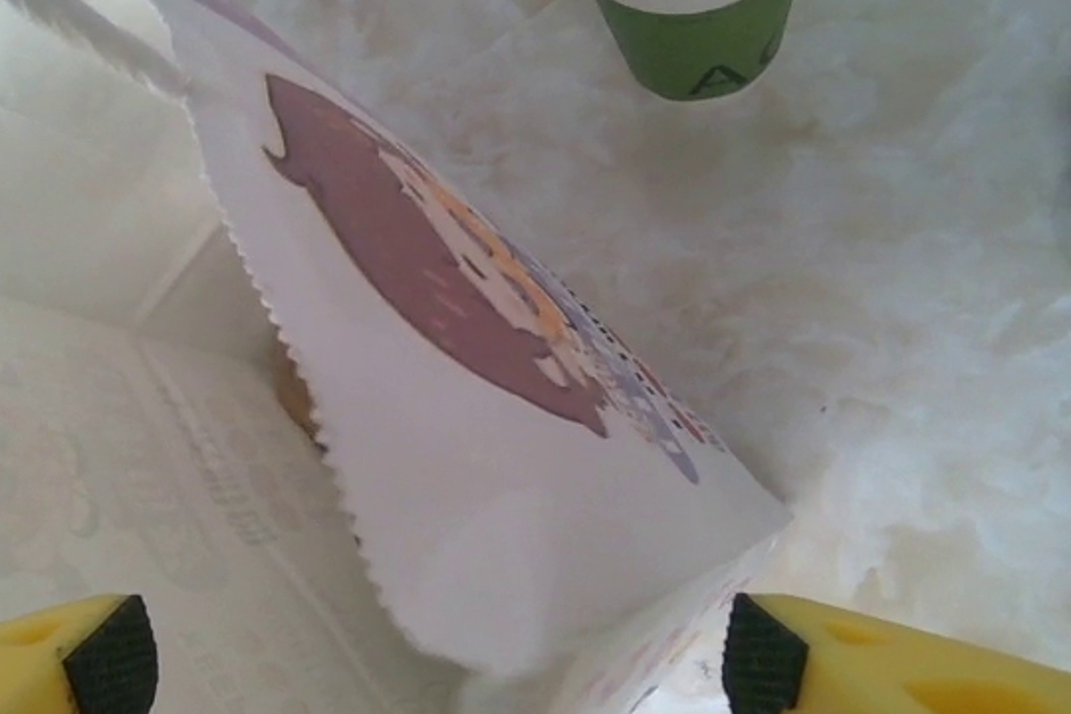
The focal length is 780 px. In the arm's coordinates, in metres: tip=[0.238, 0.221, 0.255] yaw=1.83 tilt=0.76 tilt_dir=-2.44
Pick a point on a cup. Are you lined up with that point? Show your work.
Cup: at (699, 42)
Spot straight below the gripper: (669, 549)
Gap right in the image ≈ 0.030 m
Gap up in the image ≈ 0.178 m
Image right, in the arm's axes = (cos(yaw), sin(yaw)) = (cos(1.83), sin(1.83)) = (-0.256, 0.967)
Image up, in the arm's axes = (-sin(yaw), cos(yaw)) = (-0.967, -0.256)
Move = gap right * image right + gap up * image up = 0.030 * (-0.256, 0.967) + 0.178 * (-0.967, -0.256) = (-0.180, -0.017) m
Target = tip + move = (0.238, 0.221) + (-0.180, -0.017) = (0.058, 0.204) m
Length of the move = sqrt((-0.180)^2 + (-0.017)^2) = 0.181 m
Lined up (within 0.02 m)? 0.181 >= 0.02, so no
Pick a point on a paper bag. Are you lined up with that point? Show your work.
Paper bag: at (46, 421)
Spot straight below the gripper: (669, 549)
Gap right in the image ≈ -0.147 m
Gap up in the image ≈ 0.040 m
Image right, in the arm's axes = (cos(yaw), sin(yaw)) = (cos(1.83), sin(1.83)) = (-0.256, 0.967)
Image up, in the arm's axes = (-sin(yaw), cos(yaw)) = (-0.967, -0.256)
Move = gap right * image right + gap up * image up = -0.147 * (-0.256, 0.967) + 0.040 * (-0.967, -0.256) = (-0.001, -0.152) m
Target = tip + move = (0.238, 0.221) + (-0.001, -0.152) = (0.237, 0.069) m
Length of the move = sqrt((-0.001)^2 + (-0.152)^2) = 0.152 m
Lined up (within 0.02 m)? 0.152 >= 0.02, so no
